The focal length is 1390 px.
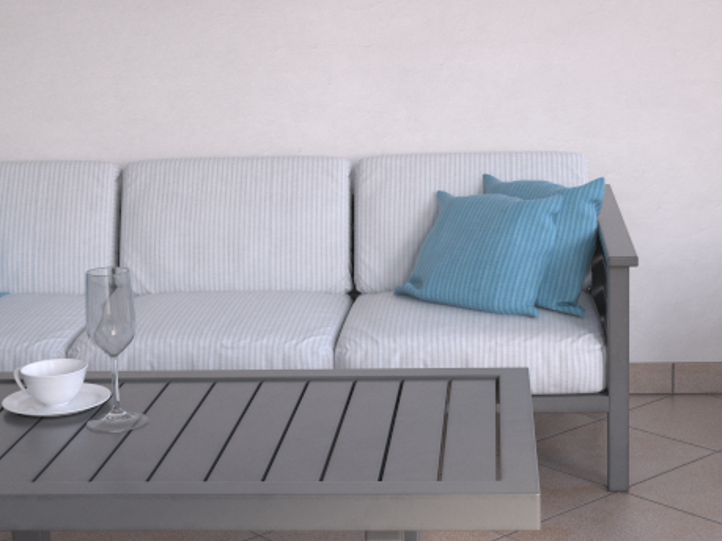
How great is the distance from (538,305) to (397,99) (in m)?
0.87

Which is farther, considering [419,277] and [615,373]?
[419,277]

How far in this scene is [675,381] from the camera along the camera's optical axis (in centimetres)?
419

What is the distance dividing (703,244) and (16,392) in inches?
86.0

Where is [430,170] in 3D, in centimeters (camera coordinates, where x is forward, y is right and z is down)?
(391, 19, -28)

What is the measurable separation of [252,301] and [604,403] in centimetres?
98

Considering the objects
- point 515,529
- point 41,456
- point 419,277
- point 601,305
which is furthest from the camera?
point 601,305

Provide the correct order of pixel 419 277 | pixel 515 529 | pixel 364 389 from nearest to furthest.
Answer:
pixel 515 529 < pixel 364 389 < pixel 419 277

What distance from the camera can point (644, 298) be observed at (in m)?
4.14

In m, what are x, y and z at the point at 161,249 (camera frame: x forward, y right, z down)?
(3.94, -0.56, -0.06)

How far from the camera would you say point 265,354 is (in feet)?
11.3

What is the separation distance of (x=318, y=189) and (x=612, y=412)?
3.55 feet

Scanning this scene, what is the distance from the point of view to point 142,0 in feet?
13.5

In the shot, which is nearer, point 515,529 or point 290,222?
point 515,529

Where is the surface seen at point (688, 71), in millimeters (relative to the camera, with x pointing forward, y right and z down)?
(3994, 946, -575)

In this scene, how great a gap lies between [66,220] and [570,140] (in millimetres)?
1470

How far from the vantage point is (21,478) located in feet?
7.56

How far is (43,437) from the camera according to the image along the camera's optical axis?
2.51m

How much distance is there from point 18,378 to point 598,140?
200cm

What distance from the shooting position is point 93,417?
2604 millimetres

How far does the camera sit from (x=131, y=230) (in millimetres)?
3972

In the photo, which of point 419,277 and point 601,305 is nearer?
point 419,277

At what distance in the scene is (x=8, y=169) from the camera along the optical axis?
4044 millimetres
